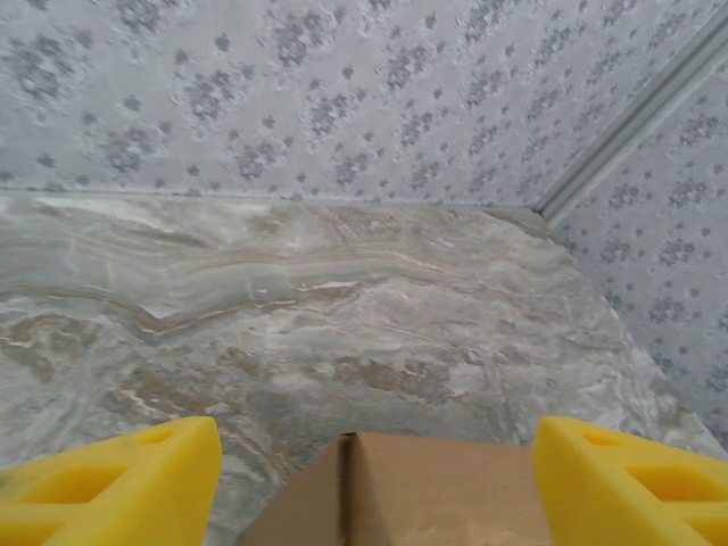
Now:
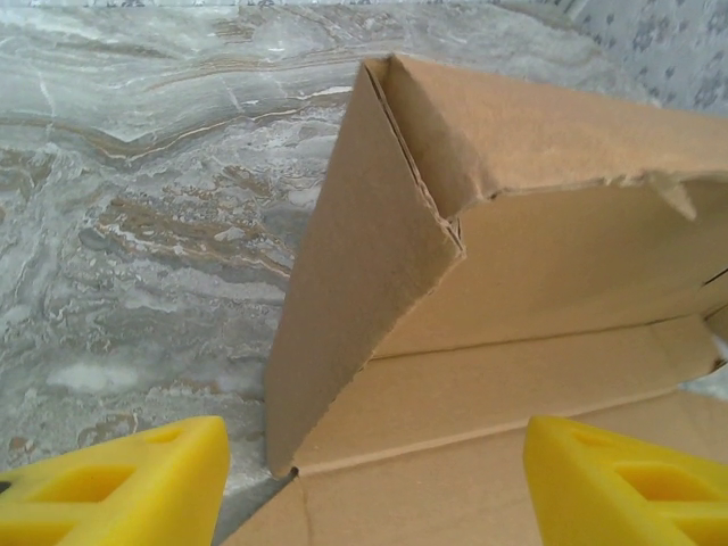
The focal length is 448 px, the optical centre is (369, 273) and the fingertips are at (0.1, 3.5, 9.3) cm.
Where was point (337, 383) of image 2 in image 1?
out of view
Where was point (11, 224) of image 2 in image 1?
[56, 382]
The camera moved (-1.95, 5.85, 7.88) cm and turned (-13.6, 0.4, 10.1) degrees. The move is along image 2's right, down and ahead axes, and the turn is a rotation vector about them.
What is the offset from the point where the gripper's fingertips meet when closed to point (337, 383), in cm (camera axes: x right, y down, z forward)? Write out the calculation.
In image 1: out of view, so can't triangulate
Depth by eye: about 11.9 cm
Right of the camera = (x - centre x) * depth / focal length = (337 - 369) * 11.9 / 448 = -0.8 cm
Down from the camera = (y - centre y) * depth / focal length = (383 - 273) * 11.9 / 448 = 2.9 cm
From the fingertips = (right, down, depth) - fingertips = (-0.8, 2.9, 11.9) - (0.1, 3.5, 9.3) = (-0.9, -0.6, 2.6) cm
Between the fingers? no
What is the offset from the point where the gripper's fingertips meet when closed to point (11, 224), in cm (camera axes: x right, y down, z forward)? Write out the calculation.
In image 1: (56, 382)
Lens distortion: small
Without the rotation = (56, 382) rotated by (13.6, -0.4, -10.1) degrees = (79, 325)
Disparity in y = 325 - 224 = 101 px
Pixels from centre = 325 - 273 = 52 px
Depth = (focal length * move down - pixels from centre * move ahead) / disparity = (448 * 5.85 - 52 * 7.88) / 101 = (2620.8 - 409.76) / 101 = 2211.04 / 101 = 21.9 cm
Right of the camera: about -17.8 cm
Down from the camera: about -2.4 cm
From the fingertips = (right, down, depth) - fingertips = (-17.8, -2.4, 21.9) - (0.1, 3.5, 9.3) = (-17.9, -5.9, 12.6) cm
Between the fingers? no
